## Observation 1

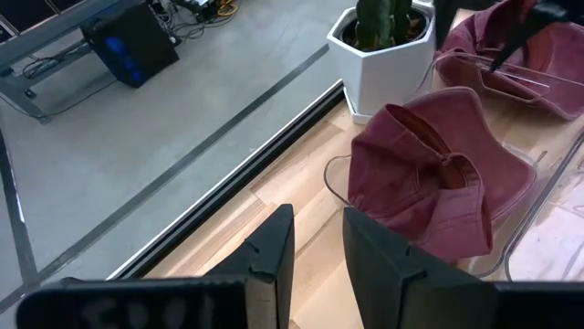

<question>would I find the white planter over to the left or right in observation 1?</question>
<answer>Right</answer>
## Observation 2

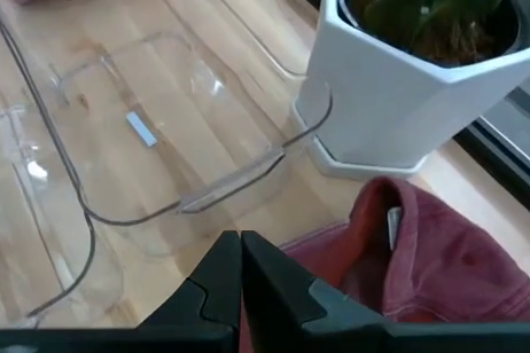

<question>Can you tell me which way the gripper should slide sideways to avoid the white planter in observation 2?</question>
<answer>Left</answer>
